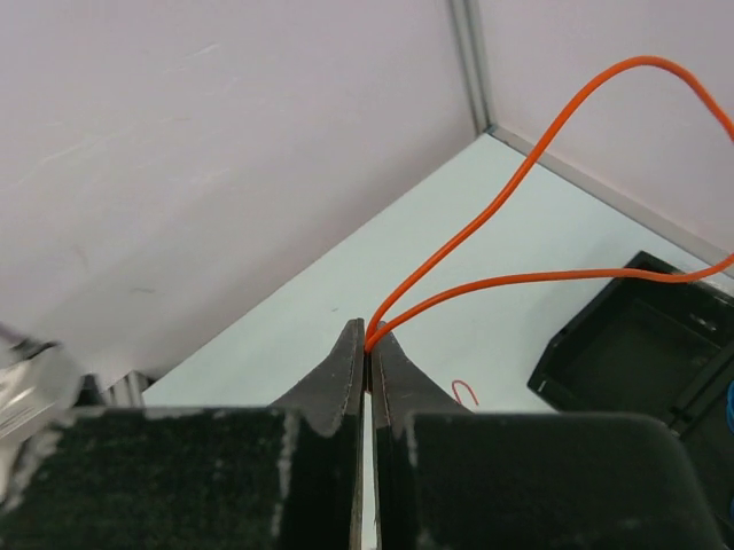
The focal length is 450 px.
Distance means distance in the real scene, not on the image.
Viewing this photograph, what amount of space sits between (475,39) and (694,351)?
19.67 inches

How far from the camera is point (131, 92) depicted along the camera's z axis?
0.488m

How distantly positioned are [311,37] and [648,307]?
20.18 inches

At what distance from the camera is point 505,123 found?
75.3 centimetres

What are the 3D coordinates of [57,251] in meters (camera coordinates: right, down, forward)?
(-0.392, -0.033, 0.554)

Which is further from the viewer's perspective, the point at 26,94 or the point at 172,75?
the point at 172,75

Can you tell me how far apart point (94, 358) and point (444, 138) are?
66.3 centimetres

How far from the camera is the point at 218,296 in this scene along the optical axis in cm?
72.8

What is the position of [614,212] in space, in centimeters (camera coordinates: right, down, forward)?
(32.1, -8.7, 59.0)

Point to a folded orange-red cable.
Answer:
[512,186]

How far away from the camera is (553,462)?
1.24 inches

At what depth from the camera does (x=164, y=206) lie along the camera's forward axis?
1.932ft

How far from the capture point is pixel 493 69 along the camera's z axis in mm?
679

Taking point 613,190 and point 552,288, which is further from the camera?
point 613,190

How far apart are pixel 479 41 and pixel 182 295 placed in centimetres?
58.6

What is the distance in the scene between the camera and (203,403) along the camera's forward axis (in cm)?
64.7

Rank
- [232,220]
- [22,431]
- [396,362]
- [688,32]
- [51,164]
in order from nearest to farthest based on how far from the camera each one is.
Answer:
[396,362], [22,431], [688,32], [51,164], [232,220]

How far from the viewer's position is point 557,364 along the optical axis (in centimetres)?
47.8
